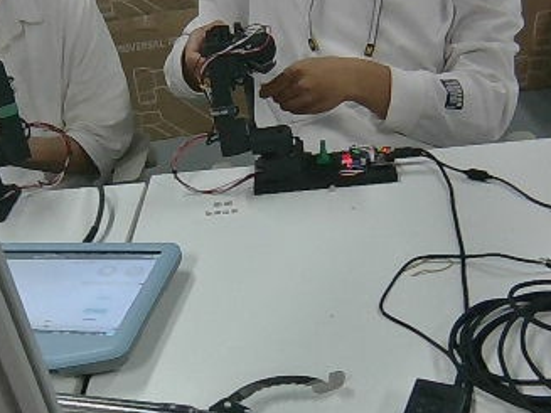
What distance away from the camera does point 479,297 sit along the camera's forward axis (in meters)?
0.852

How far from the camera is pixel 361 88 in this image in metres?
1.245

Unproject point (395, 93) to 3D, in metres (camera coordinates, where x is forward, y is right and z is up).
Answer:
(1.260, 0.186, 0.175)

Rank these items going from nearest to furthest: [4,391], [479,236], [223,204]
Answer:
[4,391], [479,236], [223,204]

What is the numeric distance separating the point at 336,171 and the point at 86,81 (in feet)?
1.823

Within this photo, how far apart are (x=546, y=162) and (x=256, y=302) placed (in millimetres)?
459

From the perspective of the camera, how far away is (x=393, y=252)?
95.1 cm

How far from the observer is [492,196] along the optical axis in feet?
3.371

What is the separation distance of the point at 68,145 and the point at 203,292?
55.1 centimetres

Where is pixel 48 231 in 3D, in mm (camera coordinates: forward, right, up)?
(1104, -324, -36)

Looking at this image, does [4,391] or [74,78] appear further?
[74,78]

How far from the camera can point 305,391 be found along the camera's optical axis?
2.497 feet

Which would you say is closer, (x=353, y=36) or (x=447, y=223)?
(x=447, y=223)

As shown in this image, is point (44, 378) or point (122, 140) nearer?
point (44, 378)

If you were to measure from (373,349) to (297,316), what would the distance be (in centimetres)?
10.4

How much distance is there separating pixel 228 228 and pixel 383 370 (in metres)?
0.350

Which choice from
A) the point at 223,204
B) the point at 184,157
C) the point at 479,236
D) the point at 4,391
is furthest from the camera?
the point at 184,157

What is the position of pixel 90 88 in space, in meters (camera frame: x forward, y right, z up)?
(1.416, -0.333, 0.211)

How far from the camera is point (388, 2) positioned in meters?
1.300

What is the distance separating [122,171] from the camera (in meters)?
1.431

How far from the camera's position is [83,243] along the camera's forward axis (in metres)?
0.999

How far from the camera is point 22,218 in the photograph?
115.0 cm

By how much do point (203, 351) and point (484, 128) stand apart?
0.705 m
